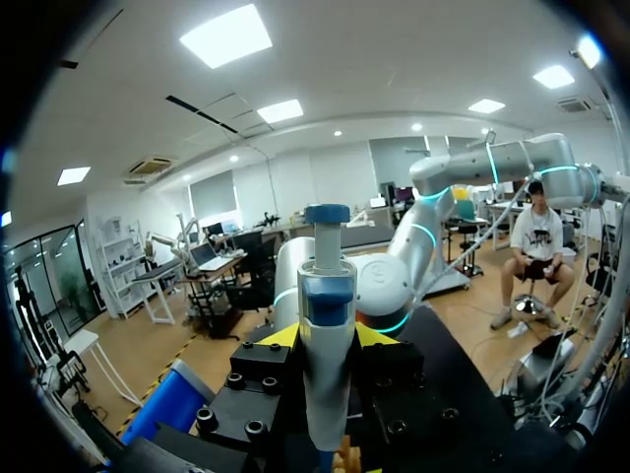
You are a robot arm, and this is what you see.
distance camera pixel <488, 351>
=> 1.07 metres, roughly.
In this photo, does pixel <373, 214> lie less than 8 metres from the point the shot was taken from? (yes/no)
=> yes
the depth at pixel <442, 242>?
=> Depth: 2.28 metres.
